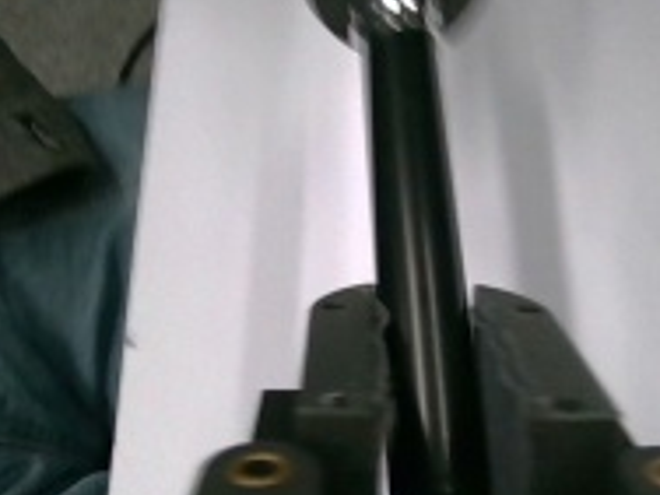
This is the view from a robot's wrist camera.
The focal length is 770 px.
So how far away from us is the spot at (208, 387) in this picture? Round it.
19 centimeters
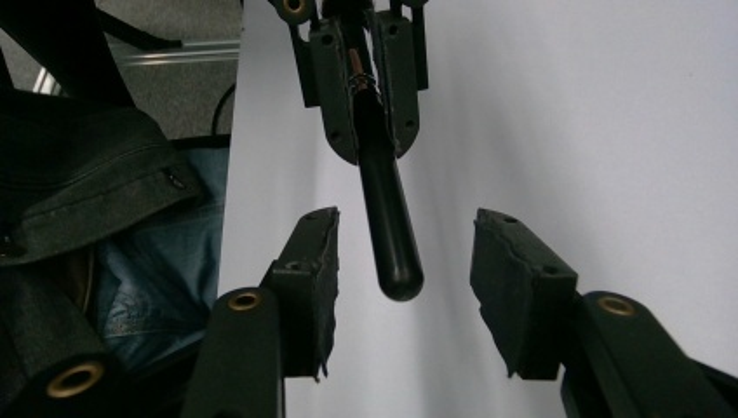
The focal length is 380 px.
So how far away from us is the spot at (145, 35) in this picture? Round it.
118 centimeters
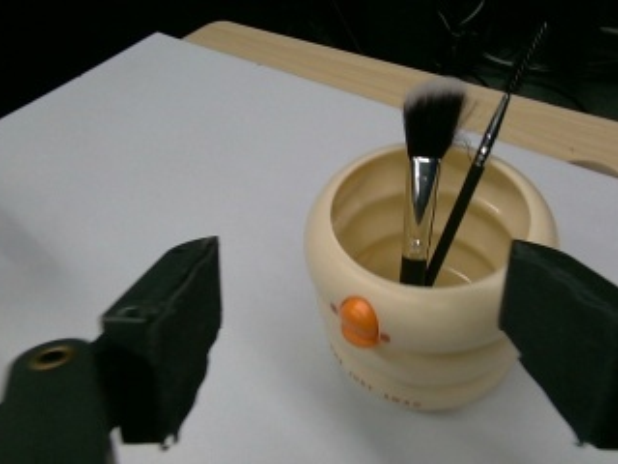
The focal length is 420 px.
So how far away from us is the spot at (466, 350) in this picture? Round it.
15 centimeters
